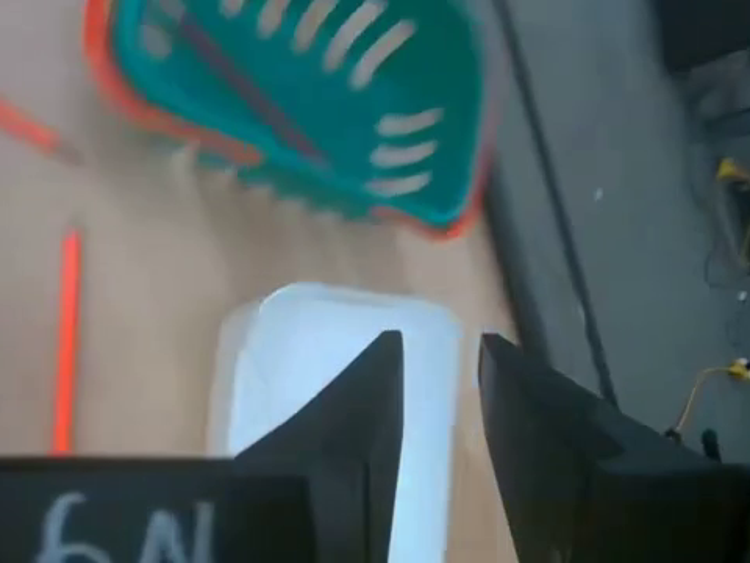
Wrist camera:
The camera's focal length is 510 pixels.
(1) To drag the orange pencil seen at (72, 241) away from the centre of the photo, which way should it be pulled, left or right?
Solution: left
(2) Which image half, right or left, should the arm drop a lid in so it is on the other side from the orange pencil seen at (72, 241)?
Solution: right
